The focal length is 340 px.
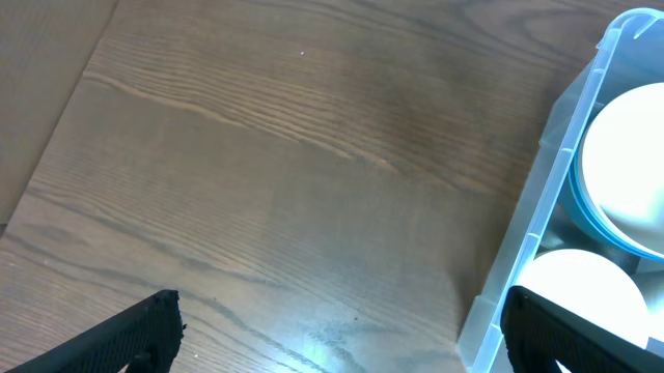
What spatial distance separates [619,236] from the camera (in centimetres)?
30.9

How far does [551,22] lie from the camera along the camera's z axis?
1.476 feet

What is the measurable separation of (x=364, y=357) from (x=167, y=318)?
0.358 m

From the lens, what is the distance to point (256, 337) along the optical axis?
0.415m

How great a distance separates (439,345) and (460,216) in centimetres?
15.4

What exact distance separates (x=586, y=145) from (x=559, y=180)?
0.219 ft

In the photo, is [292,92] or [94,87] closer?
[292,92]

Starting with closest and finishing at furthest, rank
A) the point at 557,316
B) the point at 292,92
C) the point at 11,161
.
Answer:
the point at 557,316 < the point at 292,92 < the point at 11,161

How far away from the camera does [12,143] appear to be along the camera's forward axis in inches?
20.26

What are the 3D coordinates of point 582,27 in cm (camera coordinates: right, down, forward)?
(33.1, -21.2, 44.3)

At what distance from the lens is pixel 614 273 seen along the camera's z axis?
0.317 m

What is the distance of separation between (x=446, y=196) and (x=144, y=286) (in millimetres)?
412

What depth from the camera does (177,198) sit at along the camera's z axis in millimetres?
464

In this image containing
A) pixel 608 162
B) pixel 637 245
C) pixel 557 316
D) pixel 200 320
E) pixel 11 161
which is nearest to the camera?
pixel 557 316

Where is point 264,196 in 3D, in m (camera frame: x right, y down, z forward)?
(-0.094, 0.013, 0.450)

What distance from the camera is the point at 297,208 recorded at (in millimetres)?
441

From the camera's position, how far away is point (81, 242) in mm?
468

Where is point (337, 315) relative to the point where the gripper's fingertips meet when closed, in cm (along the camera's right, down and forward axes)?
(0.5, 12.3, 31.4)

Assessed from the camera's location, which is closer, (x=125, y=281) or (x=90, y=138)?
(x=125, y=281)

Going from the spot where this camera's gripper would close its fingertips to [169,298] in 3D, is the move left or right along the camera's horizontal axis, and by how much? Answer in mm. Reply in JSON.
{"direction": "left", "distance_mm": 44}

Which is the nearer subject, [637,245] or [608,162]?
[637,245]

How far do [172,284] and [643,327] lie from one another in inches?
20.28

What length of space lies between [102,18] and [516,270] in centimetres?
68.5

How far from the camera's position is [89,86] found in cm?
51.9

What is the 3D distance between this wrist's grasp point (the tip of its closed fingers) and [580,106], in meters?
0.307

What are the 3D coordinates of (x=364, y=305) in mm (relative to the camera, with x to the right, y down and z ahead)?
(37, 144, 408)

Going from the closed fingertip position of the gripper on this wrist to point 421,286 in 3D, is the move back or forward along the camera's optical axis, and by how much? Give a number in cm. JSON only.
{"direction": "forward", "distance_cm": 30.9}
